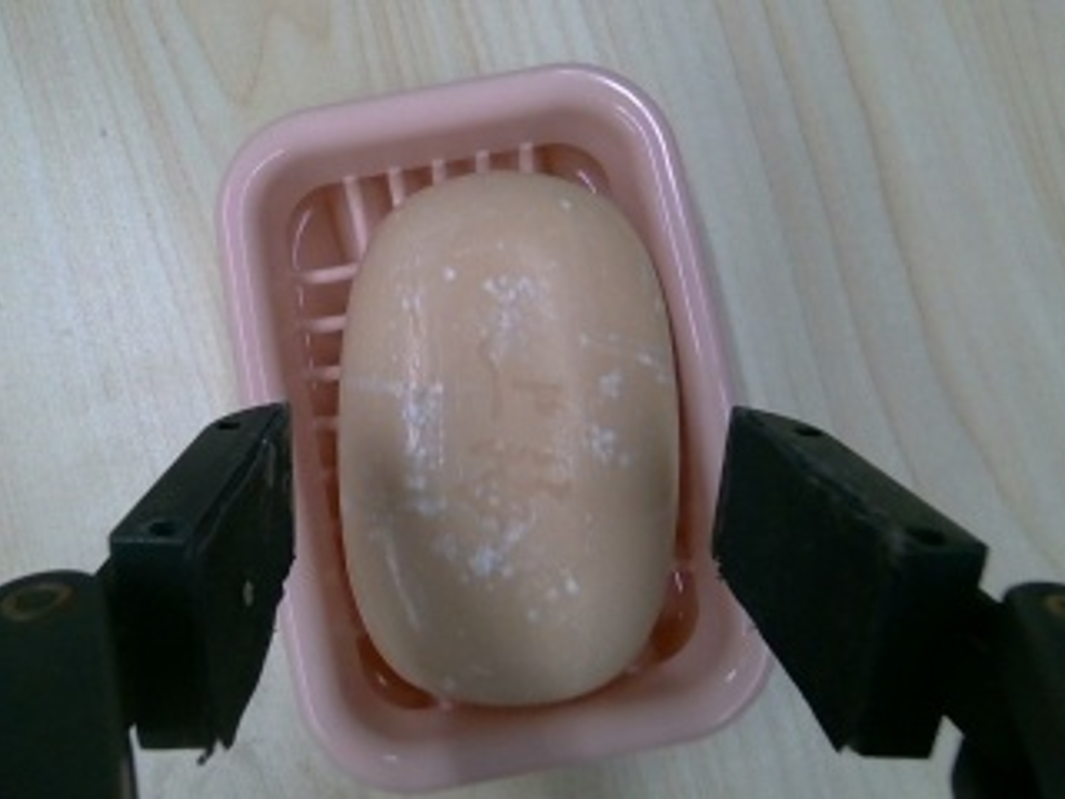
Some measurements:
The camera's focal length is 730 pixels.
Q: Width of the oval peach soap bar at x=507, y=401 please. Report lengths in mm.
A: 56 mm.
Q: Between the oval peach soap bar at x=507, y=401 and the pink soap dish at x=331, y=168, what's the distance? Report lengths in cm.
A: 5.5 cm.
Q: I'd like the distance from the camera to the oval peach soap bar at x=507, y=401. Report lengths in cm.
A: 11.4 cm.
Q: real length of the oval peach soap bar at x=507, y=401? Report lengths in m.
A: 0.088 m.
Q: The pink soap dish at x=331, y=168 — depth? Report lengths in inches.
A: 5.2 in.
